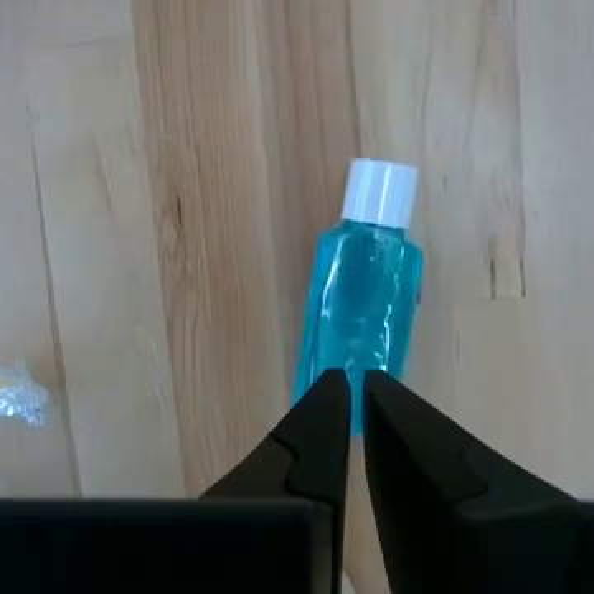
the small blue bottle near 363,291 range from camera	17 cm
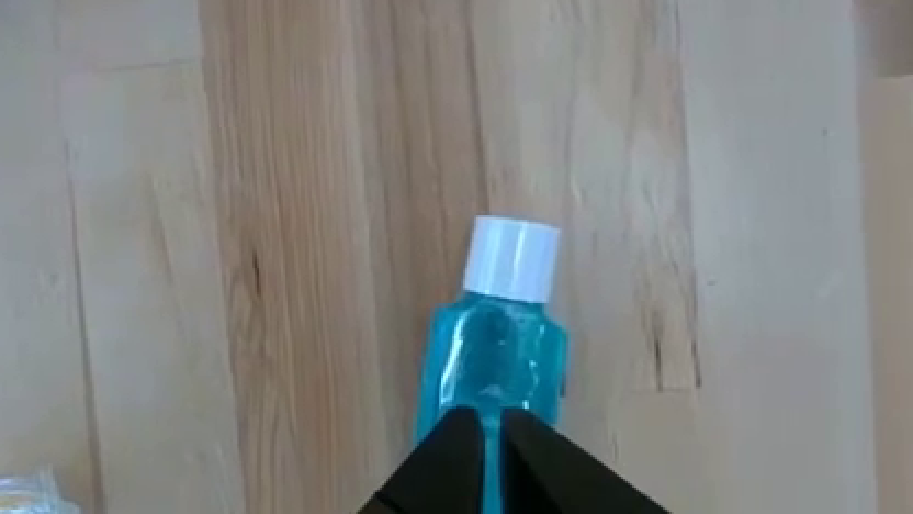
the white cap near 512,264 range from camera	18 cm
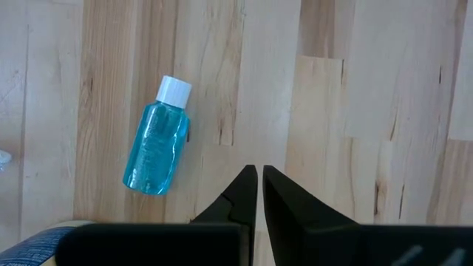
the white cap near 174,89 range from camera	18 cm
